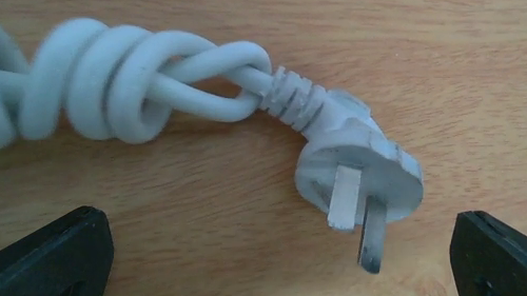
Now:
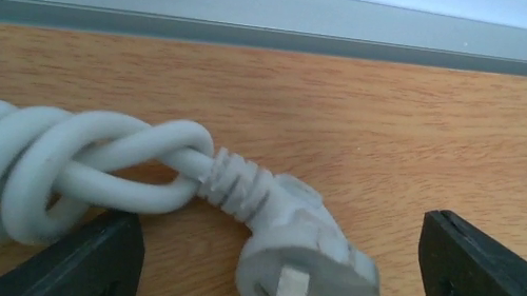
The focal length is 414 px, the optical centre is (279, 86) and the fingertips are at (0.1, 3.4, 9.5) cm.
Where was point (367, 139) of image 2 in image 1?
[404, 46]
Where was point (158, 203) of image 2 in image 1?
[228, 113]
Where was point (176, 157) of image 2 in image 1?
[239, 74]
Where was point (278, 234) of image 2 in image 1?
[334, 136]
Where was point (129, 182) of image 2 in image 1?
[204, 93]
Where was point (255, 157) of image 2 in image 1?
[304, 65]
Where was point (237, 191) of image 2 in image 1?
[295, 103]
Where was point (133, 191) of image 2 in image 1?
[208, 101]
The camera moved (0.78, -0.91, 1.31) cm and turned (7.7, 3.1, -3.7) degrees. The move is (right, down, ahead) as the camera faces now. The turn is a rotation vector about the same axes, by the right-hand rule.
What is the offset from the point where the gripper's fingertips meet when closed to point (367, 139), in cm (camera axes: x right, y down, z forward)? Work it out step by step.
Match in image 1: (404, 46)
Lens distortion: small
With the camera's turn undone = (404, 46) rotated by (-7.7, -3.1, 3.7) degrees = (380, 109)
Disparity in y = 109 − 139 = -30 px
Pixels from centre = 109 − 86 = 23 px
Depth = (focal length × move down − pixels from centre × move ahead) / disparity = (414 × (-0.91) − 23 × 1.31) / (-30) = (-376.74 − 30.13) / (-30) = -406.87 / (-30) = 13.6 cm
Right of the camera = (x − centre x) × depth / focal length = (367 − 279) × 13.6 / 414 = 2.9 cm
Down from the camera = (y − centre y) × depth / focal length = (139 − 86) × 13.6 / 414 = 1.7 cm
From the fingertips = (right, down, depth) − fingertips = (2.9, 1.7, 13.6) − (0.1, 3.4, 9.5) = (2.8, -1.7, 4.1) cm
Between the fingers? no
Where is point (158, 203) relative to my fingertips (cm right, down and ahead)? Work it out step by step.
Match in image 1: (228, 113)
Lens distortion: small
With the camera's turn undone = (228, 113) rotated by (-7.7, -3.1, 3.7) degrees = (200, 166)
Disparity in x = 200 − 158 = 42 px
Pixels from centre = 200 − 279 = -79 px
Depth = (focal length × move right − pixels from centre × move ahead) / disparity = (414 × 0.78 − (-79) × 1.31) / 42 = (322.92 − (-103.49)) / 42 = 426.41 / 42 = 10.2 cm
Right of the camera = (x − centre x) × depth / focal length = (158 − 279) × 10.2 / 414 = -3.0 cm
Down from the camera = (y − centre y) × depth / focal length = (203 − 86) × 10.2 / 414 = 2.9 cm
From the fingertips = (right, down, depth) − fingertips = (-3.0, 2.9, 10.2) − (0.1, 3.4, 9.5) = (-3.1, -0.5, 0.7) cm
Between the fingers? maybe
